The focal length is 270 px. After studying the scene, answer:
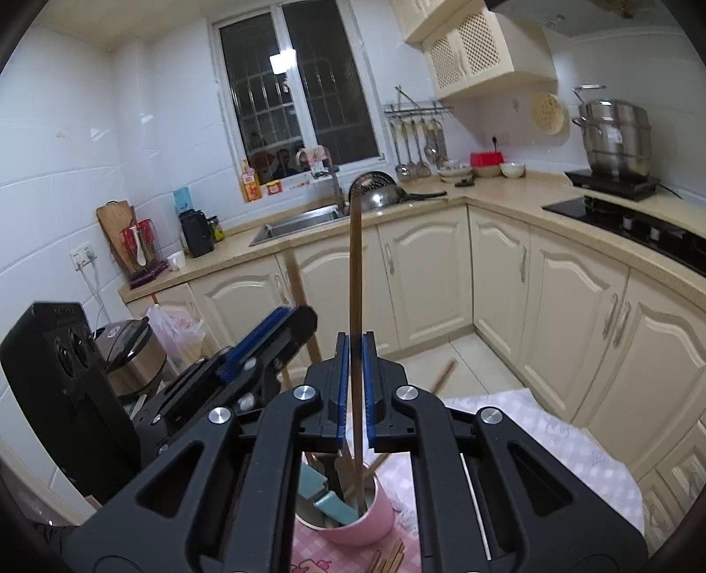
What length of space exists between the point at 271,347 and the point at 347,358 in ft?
0.153

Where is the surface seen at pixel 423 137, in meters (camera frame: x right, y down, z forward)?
(0.425, -0.840, 1.530)

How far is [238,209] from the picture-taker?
1.508 meters

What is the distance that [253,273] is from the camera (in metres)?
1.083

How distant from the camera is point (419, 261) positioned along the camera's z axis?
3.914ft

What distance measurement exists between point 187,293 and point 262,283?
1.204 feet

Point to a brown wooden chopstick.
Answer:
[355,282]

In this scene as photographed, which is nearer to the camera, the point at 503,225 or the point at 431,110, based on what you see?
the point at 503,225

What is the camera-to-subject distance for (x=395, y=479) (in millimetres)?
252

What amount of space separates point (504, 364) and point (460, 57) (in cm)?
160.1

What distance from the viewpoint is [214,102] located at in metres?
1.229

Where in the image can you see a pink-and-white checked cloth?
(566, 448)

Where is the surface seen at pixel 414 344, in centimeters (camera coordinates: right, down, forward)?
(30.9, 38.1, 137.0)

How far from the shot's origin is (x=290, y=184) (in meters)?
1.567

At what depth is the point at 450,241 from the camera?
46.58 inches

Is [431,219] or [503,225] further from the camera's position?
[431,219]

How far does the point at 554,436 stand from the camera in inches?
8.83

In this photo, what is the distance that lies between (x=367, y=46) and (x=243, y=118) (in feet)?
2.941
